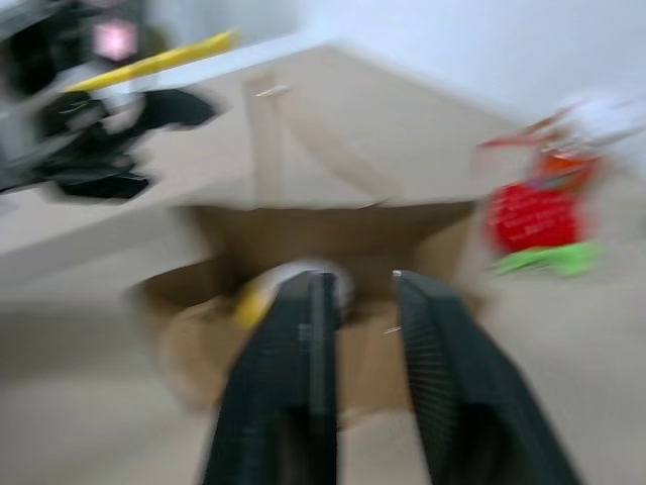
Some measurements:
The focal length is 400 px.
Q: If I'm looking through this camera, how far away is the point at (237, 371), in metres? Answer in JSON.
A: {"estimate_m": 0.064}
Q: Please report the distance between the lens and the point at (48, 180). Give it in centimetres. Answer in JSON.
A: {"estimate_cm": 26.2}
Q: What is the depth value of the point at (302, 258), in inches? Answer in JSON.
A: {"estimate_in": 11.6}
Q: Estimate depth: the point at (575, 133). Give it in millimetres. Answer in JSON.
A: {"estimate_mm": 402}
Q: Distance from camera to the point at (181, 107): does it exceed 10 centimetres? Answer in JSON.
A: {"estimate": true}
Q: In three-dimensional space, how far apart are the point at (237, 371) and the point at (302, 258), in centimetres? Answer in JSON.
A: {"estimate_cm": 23.2}
